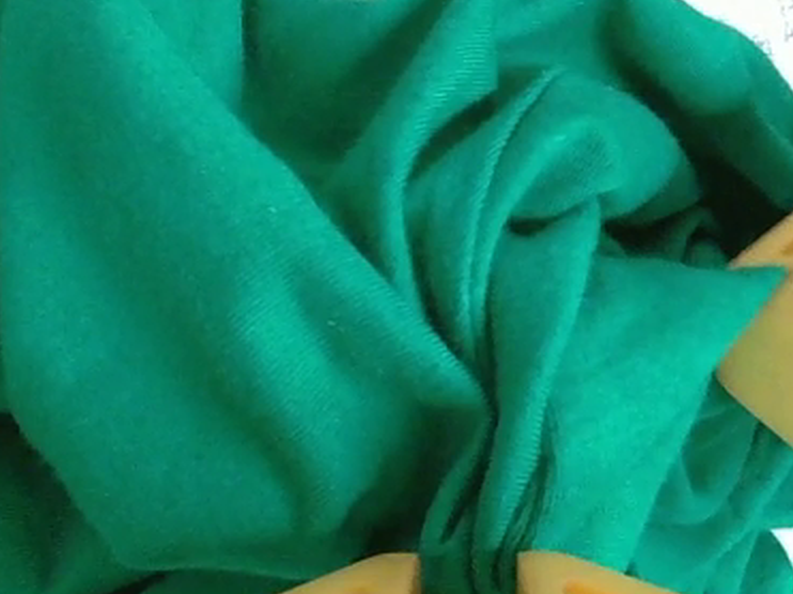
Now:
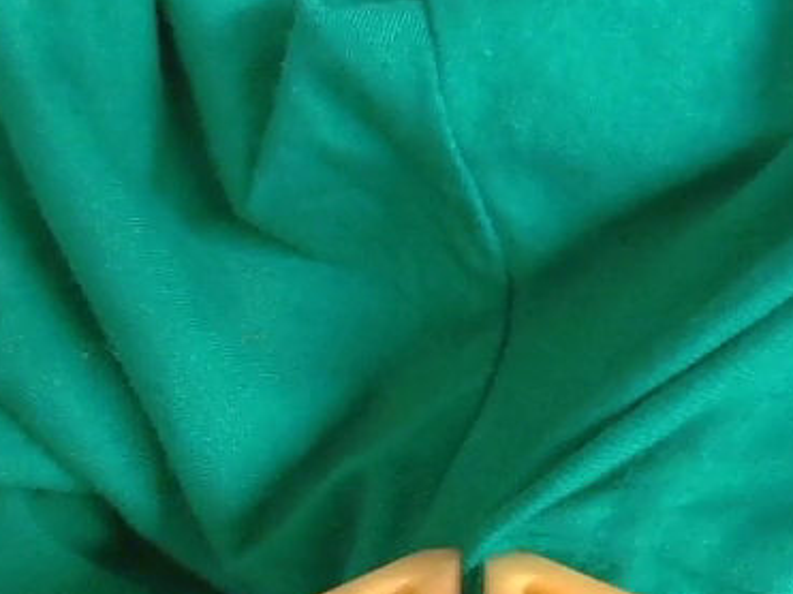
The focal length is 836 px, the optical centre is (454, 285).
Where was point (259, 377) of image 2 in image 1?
hidden
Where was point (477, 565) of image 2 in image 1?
on the gripper
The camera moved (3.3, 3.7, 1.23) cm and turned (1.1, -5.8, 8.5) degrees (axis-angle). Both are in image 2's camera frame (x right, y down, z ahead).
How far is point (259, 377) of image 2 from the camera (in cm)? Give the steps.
Match in image 1: hidden, so can't triangulate
Estimated depth ≈ 12.1 cm
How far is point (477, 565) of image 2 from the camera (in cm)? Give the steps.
Match in image 1: it moves with the camera, so can't triangulate
Estimated depth ≈ 8.5 cm
